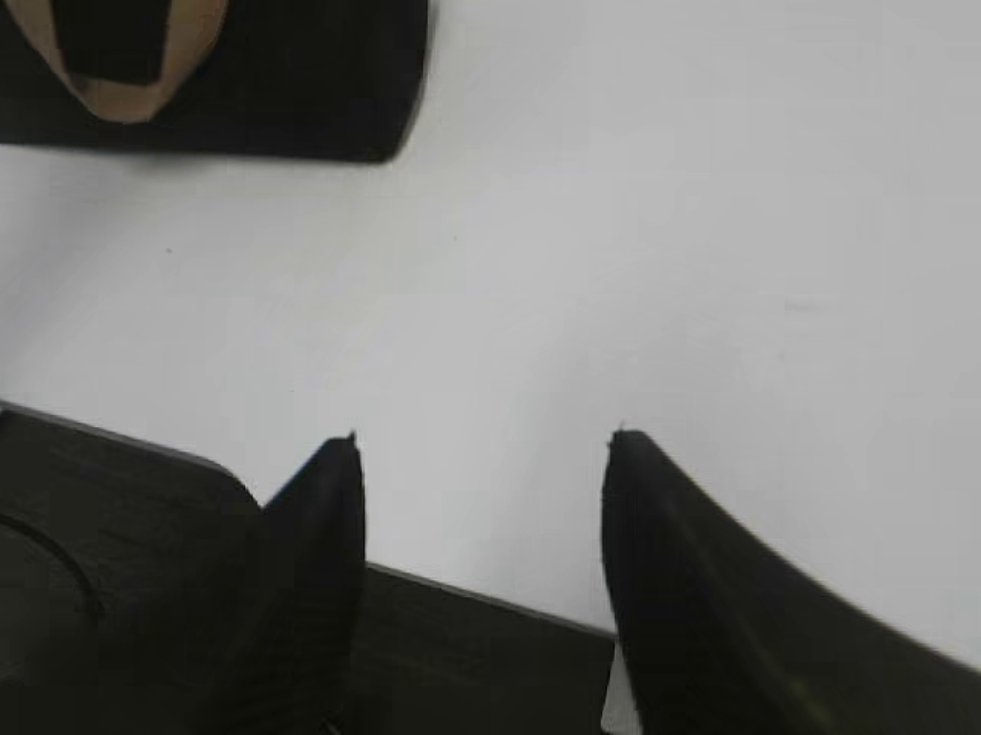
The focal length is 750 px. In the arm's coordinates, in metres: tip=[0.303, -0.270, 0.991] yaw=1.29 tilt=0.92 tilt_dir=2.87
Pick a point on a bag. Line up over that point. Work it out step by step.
Bag: at (124, 54)
Where the gripper would land: (483, 648)
Gap right in the image ≈ -0.180 m
Gap up in the image ≈ 0.280 m
Image right, in the arm's axes = (cos(yaw), sin(yaw)) = (cos(1.29), sin(1.29)) = (0.277, 0.961)
Image up, in the arm's axes = (-sin(yaw), cos(yaw)) = (-0.961, 0.277)
Move = gap right × image right + gap up × image up = -0.180 × (0.277, 0.961) + 0.280 × (-0.961, 0.277) = (-0.319, -0.095) m
Target = tip + move = (0.303, -0.270) + (-0.319, -0.095) = (-0.016, -0.365) m
Length of the move = √((-0.319)² + (-0.095)²) = 0.333 m
Already lined up (within 0.02 m)? 0.333 ≥ 0.02, so no
